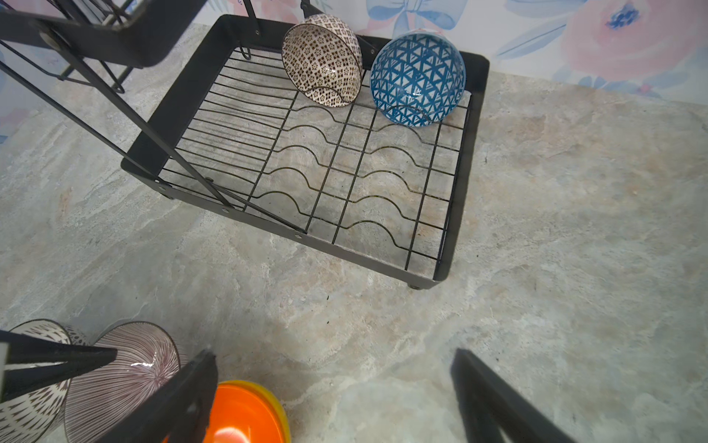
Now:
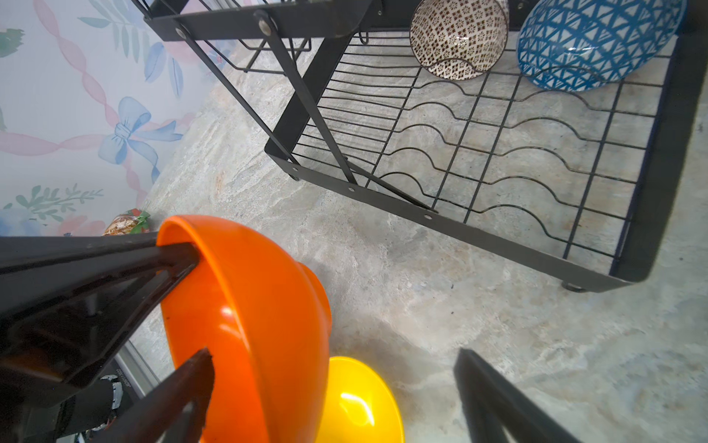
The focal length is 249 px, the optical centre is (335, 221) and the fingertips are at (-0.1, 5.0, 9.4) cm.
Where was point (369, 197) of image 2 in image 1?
[245, 218]
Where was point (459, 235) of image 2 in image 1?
[328, 251]
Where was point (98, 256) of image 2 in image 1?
out of view
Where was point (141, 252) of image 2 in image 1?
out of view
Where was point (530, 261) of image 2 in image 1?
[381, 270]
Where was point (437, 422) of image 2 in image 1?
[315, 431]
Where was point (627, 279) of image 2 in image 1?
[436, 279]
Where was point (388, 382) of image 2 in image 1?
[272, 404]
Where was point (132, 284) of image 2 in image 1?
out of view
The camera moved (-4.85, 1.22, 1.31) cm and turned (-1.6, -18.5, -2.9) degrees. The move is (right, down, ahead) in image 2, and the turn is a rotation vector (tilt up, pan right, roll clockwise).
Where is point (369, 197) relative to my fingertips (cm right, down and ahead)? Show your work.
Same point in image 1: (245, 218)
Lens distortion: small
With the camera's turn undone = (245, 218) rotated by (1.6, 18.5, 2.9) degrees = (329, 209)
Parallax in x = 329 − 369 = -40 px
Pixels from centre = 329 − 335 = -6 px
Depth = (focal length × move right − pixels from centre × move ahead) ÷ parallax = (249 × (-4.85) − (-6) × 1.31) ÷ (-40) = (-1207.65 − (-7.86)) ÷ (-40) = -1199.79 ÷ (-40) = 30.0 cm
Right of the camera ≈ 4.1 cm
Down from the camera ≈ -2.7 cm
Offset = (right, down, depth) − fingertips = (4.1, -2.7, 30.0) − (-0.1, 5.0, 9.4) = (4.2, -7.7, 20.6) cm
Would closing now pinch that exact spot? no
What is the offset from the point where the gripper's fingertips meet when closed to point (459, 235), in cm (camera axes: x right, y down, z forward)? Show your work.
Same point in image 1: (328, 251)
Lens distortion: small
With the camera's turn undone = (328, 251) rotated by (1.6, 18.5, 2.9) degrees = (409, 247)
Parallax in x = 409 − 459 = -50 px
Pixels from centre = 409 − 335 = 74 px
Depth = (focal length × move right − pixels from centre × move ahead) ÷ parallax = (249 × (-4.85) − 74 × 1.31) ÷ (-50) = (-1207.65 − 96.94) ÷ (-50) = -1304.59 ÷ (-50) = 26.1 cm
Right of the camera = (x − centre x) × depth ÷ focal length = (459 − 335) × 26.1 ÷ 249 = 13.0 cm
Down from the camera = (y − centre y) × depth ÷ focal length = (235 − 221) × 26.1 ÷ 249 = 1.5 cm
Offset = (right, down, depth) − fingertips = (13.0, 1.5, 26.1) − (-0.1, 5.0, 9.4) = (13.1, -3.5, 16.7) cm
Would closing now pinch that exact spot? no
